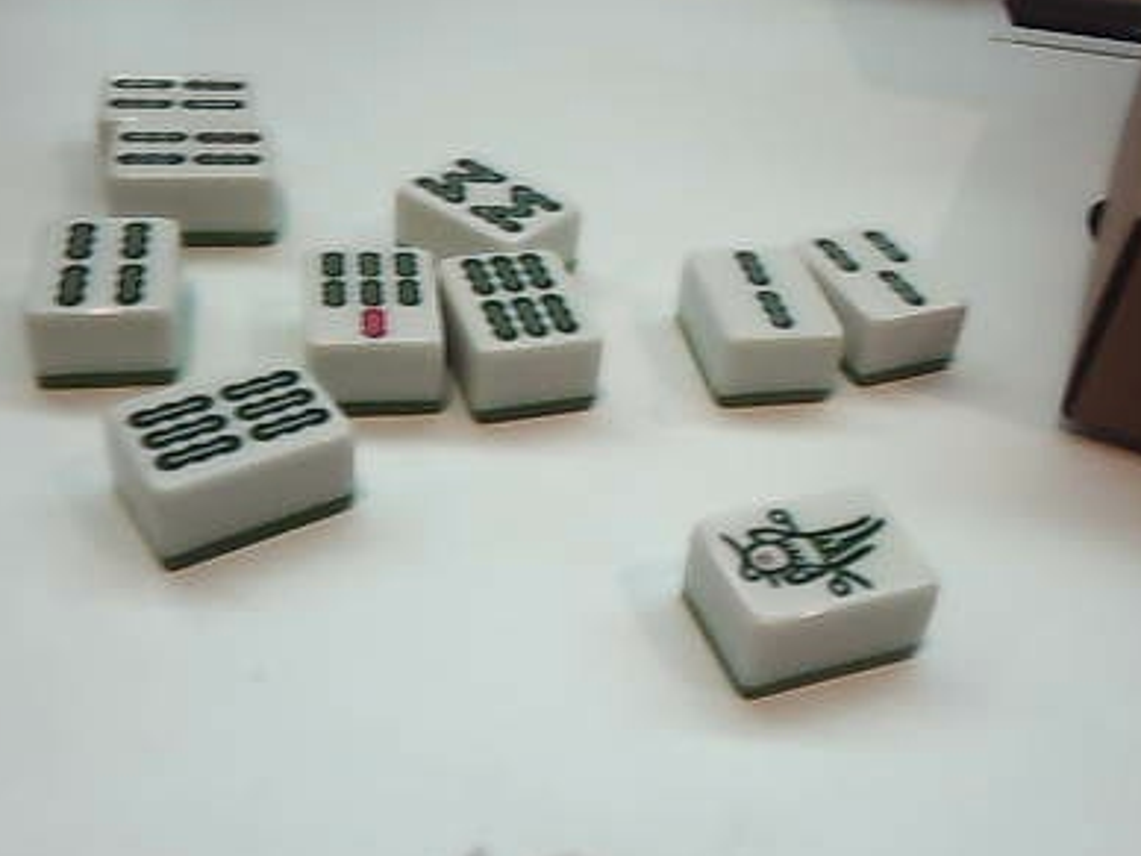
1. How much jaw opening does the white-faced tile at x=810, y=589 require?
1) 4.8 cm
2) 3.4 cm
1) 4.8 cm
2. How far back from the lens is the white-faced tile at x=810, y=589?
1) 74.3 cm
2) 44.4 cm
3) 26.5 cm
3) 26.5 cm
